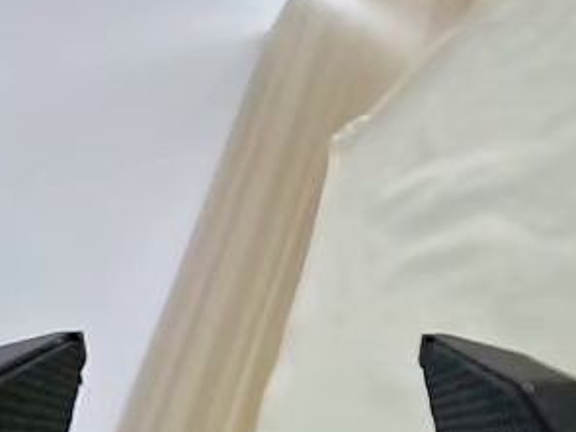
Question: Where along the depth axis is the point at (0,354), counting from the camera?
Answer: Its depth is about 3.0 inches.

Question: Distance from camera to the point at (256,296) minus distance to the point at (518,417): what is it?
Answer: About 15.1 inches.

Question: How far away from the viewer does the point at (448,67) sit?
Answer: About 13.4 inches from the camera.

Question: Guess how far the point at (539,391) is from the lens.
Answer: 2.8 inches from the camera.

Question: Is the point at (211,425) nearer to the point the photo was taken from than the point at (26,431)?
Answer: nope

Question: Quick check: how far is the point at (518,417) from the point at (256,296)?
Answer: Estimated: 15.3 inches.

